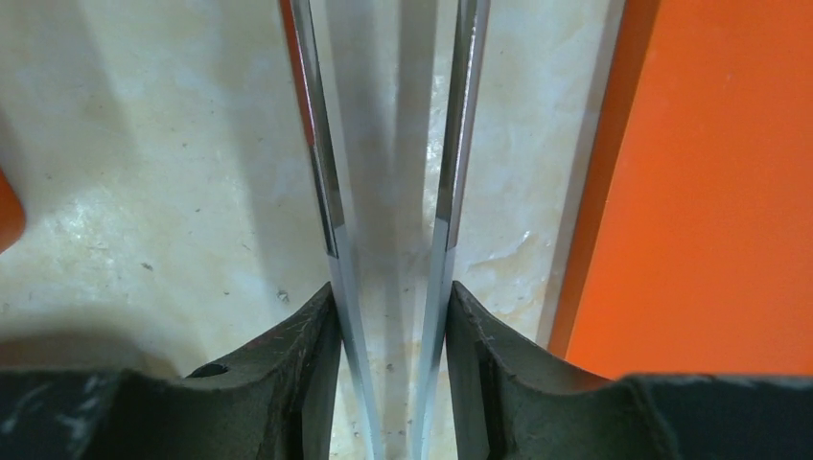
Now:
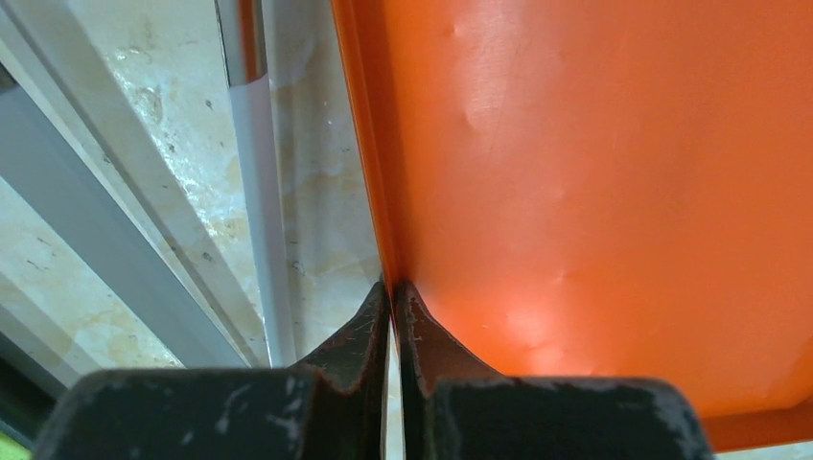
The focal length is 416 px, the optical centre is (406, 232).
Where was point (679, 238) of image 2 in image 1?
[695, 361]
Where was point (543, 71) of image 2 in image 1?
[648, 261]
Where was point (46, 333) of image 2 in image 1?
hidden
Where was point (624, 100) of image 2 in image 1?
[686, 279]
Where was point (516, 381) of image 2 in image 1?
on the gripper
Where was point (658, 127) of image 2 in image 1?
[699, 295]
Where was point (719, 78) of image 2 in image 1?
[735, 270]
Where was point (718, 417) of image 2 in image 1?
out of view
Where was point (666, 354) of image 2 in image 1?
hidden
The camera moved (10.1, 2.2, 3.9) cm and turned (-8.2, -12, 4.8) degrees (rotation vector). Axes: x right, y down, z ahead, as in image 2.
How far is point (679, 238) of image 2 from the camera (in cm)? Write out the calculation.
Same point in image 1: (695, 361)
Lens distortion: small
With the camera's turn undone = (695, 361) rotated by (8.2, 12, -4.8) degrees = (845, 284)
Disparity in x = 845 - 679 = 166 px
Pixels from centre = 845 - 406 = 439 px
Depth = (focal length * move right - pixels from centre * move ahead) / disparity = (416 * 10.1 - 439 * 3.9) / 166 = (4201.6 - 1712.1) / 166 = 2489.5 / 166 = 15.0 cm
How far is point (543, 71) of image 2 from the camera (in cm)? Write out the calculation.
Same point in image 1: (648, 261)
Lens distortion: small
With the camera's turn undone = (648, 261) rotated by (8.2, 12, -4.8) degrees = (784, 173)
Disparity in x = 784 - 543 = 241 px
Pixels from centre = 784 - 406 = 378 px
Depth = (focal length * move right - pixels from centre * move ahead) / disparity = (416 * 10.1 - 378 * 3.9) / 241 = (4201.6 - 1474.2) / 241 = 2727.4 / 241 = 11.3 cm
